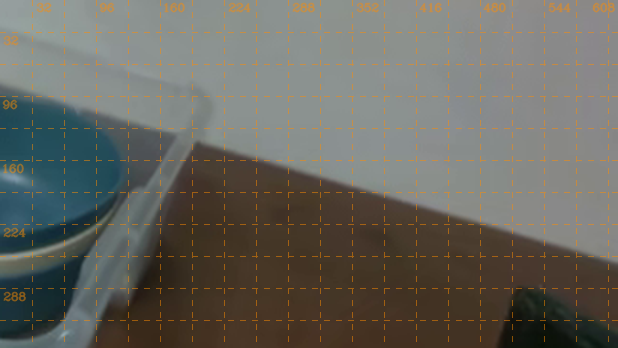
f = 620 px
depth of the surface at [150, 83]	42.3 centimetres
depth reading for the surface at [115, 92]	42.8 centimetres
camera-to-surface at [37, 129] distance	40.8 centimetres
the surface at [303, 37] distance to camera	59.5 centimetres
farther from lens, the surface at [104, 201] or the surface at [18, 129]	the surface at [18, 129]
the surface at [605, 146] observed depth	62.9 centimetres
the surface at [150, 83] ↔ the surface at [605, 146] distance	43.4 centimetres
